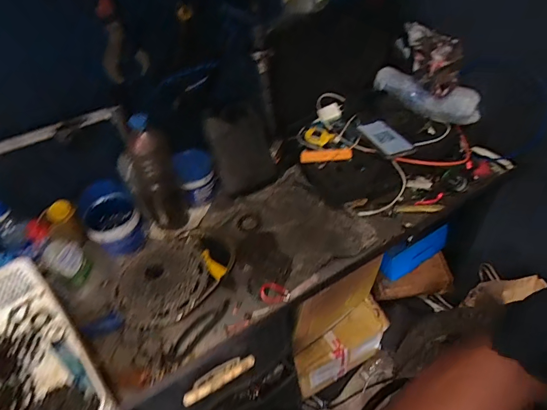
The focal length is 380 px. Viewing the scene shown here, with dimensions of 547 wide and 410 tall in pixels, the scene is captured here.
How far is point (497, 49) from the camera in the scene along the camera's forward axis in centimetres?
76.2

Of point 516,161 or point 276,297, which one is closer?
point 276,297

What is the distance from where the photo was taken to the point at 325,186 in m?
0.806

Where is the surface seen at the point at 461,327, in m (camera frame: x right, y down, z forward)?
(0.477, 0.311, 0.958)

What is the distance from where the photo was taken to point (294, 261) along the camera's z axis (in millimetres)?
724

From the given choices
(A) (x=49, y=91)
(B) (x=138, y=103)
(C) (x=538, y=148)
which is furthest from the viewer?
(C) (x=538, y=148)

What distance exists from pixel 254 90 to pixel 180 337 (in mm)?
524

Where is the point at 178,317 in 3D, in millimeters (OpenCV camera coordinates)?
(-163, 193, 647)

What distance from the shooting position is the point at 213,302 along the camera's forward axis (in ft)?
2.174

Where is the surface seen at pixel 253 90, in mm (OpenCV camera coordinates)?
(-44, -251, 825)

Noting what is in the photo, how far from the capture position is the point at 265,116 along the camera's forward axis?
874 mm

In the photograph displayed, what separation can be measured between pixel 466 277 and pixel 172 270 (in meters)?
0.950

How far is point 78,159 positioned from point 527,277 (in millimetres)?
1032

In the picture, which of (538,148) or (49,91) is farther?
(538,148)

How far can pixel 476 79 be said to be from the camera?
80.5 cm

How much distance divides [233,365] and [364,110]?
2.120ft

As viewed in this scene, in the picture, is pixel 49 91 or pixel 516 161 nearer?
pixel 49 91

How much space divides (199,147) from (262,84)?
0.196 m

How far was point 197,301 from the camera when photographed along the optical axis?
660 mm

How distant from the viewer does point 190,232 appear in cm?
77.1

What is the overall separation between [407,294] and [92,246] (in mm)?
855

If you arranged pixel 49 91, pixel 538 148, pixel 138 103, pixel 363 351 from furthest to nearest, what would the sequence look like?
pixel 363 351
pixel 538 148
pixel 138 103
pixel 49 91

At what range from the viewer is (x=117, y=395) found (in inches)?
22.90
